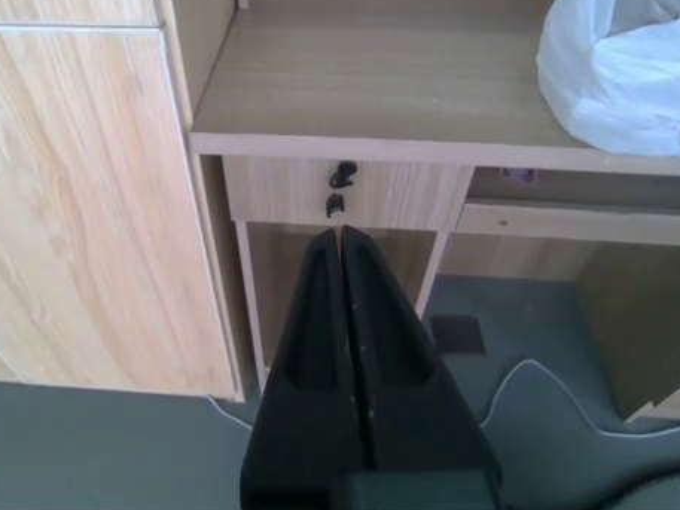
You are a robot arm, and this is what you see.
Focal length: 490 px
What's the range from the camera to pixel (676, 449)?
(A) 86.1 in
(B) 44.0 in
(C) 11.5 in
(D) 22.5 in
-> (B) 44.0 in
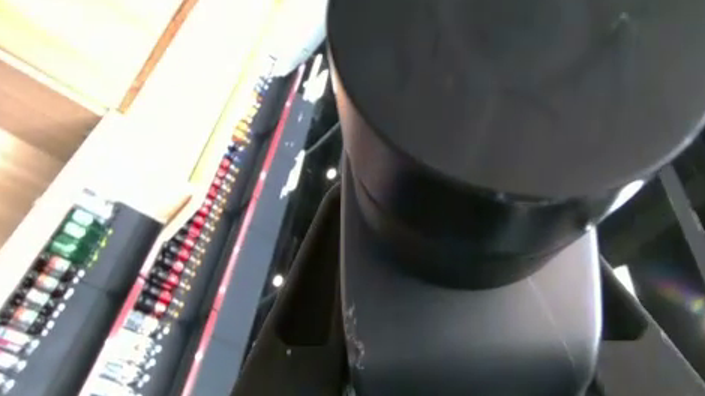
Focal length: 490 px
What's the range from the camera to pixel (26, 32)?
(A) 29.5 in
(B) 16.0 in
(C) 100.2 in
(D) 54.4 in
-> (A) 29.5 in
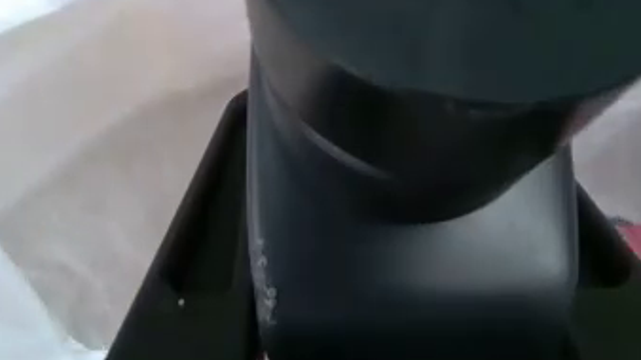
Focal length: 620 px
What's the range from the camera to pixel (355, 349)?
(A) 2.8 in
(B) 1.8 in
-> (A) 2.8 in
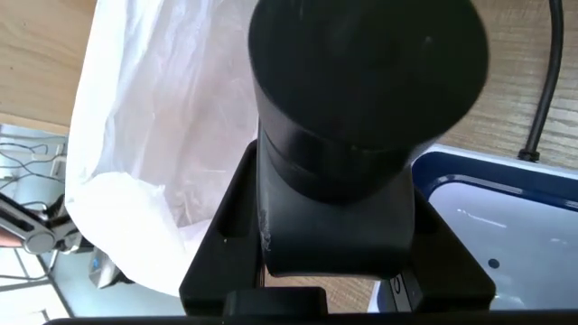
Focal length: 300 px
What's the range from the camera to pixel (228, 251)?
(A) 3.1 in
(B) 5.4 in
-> (A) 3.1 in
